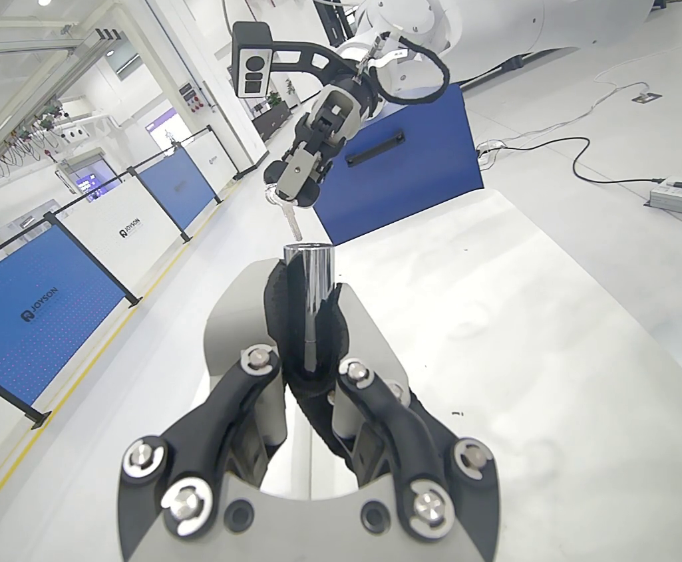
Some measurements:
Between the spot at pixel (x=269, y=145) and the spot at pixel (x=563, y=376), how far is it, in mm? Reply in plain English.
The distance of the spot at pixel (x=563, y=376) from the spot at pixel (x=269, y=145) is about 7831 mm.
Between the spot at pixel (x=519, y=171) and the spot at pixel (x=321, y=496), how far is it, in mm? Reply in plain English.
The distance of the spot at pixel (x=321, y=496) from the spot at pixel (x=519, y=171) is about 2129 mm.
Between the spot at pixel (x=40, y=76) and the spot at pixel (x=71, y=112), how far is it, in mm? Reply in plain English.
The distance of the spot at pixel (x=71, y=112) from the spot at pixel (x=40, y=76) is about 701 mm.
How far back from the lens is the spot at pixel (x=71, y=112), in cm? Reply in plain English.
The range from the camera to the spot at pixel (x=71, y=112) is 516.7 cm.
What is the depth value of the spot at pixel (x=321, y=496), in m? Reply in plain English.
The range from the camera to the spot at pixel (x=321, y=496) is 0.335 m.
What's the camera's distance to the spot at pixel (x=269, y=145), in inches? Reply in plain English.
Looking through the camera, the spot at pixel (x=269, y=145) is about 284.7 in away.
